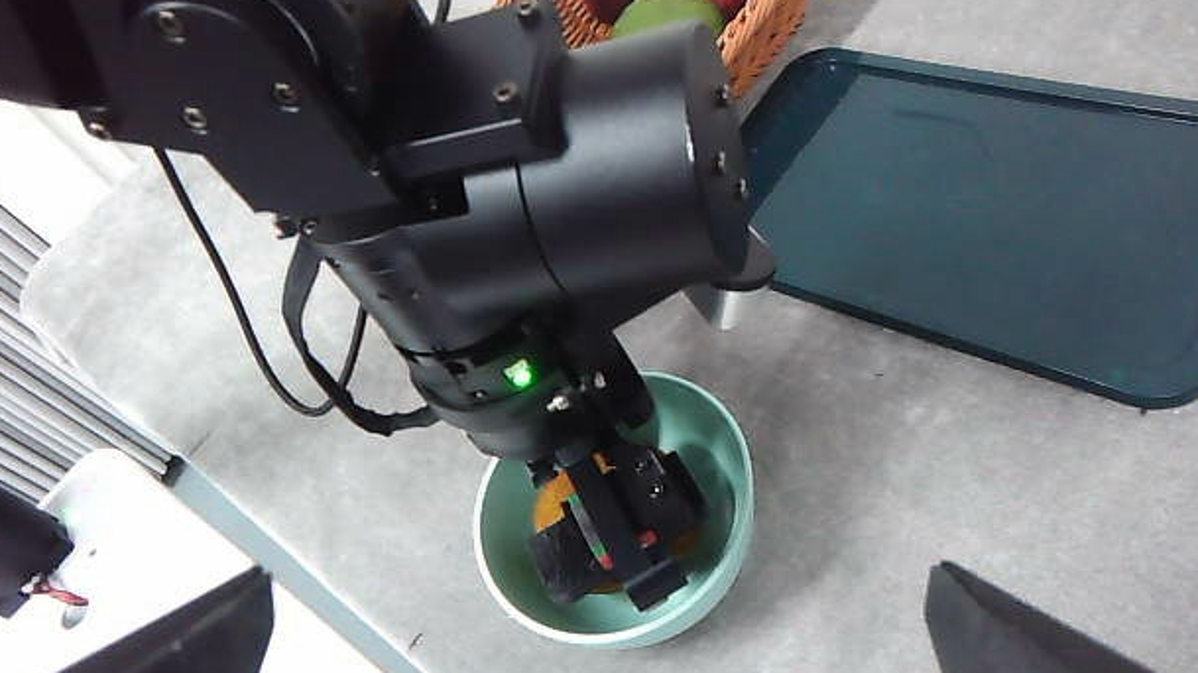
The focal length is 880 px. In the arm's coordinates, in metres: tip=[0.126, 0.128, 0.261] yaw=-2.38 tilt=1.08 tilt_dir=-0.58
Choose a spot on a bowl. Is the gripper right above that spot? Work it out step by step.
Bowl: pixel (713, 443)
Where the gripper would land: below the image
Offset right in the image ~ -0.033 m
Offset up in the image ~ 0.158 m
Image right, in the arm's axes = (cos(yaw), sin(yaw)) = (cos(-2.38), sin(-2.38)) = (-0.724, -0.690)
Image up, in the arm's axes = (-sin(yaw), cos(yaw)) = (0.690, -0.724)
Move = offset right * image right + offset up * image up = -0.033 * (-0.724, -0.690) + 0.158 * (0.690, -0.724) = (0.133, -0.092) m
Target = tip + move = (0.126, 0.128) + (0.133, -0.092) = (0.259, 0.036) m
Distance to move = sqrt(0.133**2 + (-0.092)**2) = 0.162 m
Lined up (within 0.02 m)? 0.162 >= 0.02, so no
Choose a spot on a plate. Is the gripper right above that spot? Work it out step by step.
Plate: pixel (978, 205)
Where the gripper would land: below the image
Offset right in the image ~ 0.102 m
Offset up in the image ~ 0.283 m
Image right, in the arm's axes = (cos(yaw), sin(yaw)) = (cos(-2.38), sin(-2.38)) = (-0.724, -0.690)
Image up, in the arm's axes = (-sin(yaw), cos(yaw)) = (0.690, -0.724)
Move = offset right * image right + offset up * image up = 0.102 * (-0.724, -0.690) + 0.283 * (0.690, -0.724) = (0.121, -0.275) m
Target = tip + move = (0.126, 0.128) + (0.121, -0.275) = (0.247, -0.147) m
Distance to move = sqrt(0.121**2 + (-0.275)**2) = 0.300 m
Lined up (within 0.02 m)? 0.300 >= 0.02, so no
